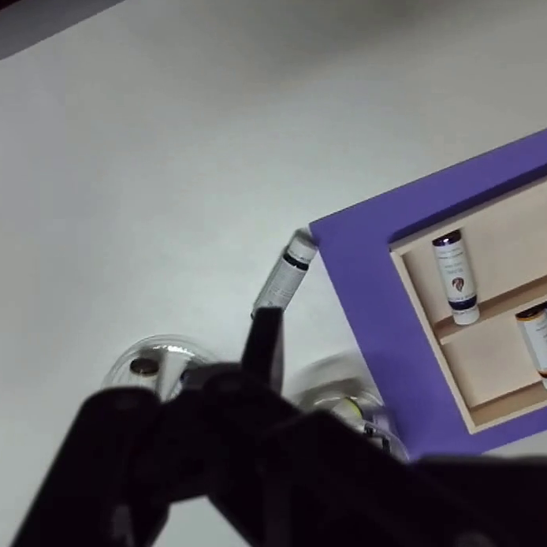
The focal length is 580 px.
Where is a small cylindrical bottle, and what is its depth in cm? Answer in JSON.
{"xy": [447, 244], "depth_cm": 46.1}
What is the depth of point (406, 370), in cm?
51.5
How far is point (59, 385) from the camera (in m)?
0.512
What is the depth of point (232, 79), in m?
0.449
